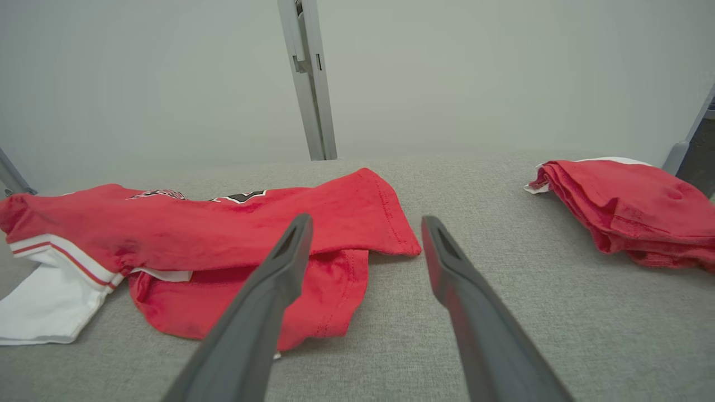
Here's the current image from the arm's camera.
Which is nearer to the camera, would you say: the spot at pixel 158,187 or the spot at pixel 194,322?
the spot at pixel 194,322
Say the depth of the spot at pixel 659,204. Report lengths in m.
approx. 0.208 m
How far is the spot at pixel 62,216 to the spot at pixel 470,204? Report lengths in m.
approx. 0.408 m
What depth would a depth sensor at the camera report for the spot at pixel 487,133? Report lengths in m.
approx. 0.715 m
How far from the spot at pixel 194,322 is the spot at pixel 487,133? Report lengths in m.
approx. 0.742 m
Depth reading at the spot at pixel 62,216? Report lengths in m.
approx. 0.247 m
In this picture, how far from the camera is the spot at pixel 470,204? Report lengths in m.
approx. 0.305 m
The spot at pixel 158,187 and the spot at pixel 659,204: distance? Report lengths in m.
approx. 0.586 m
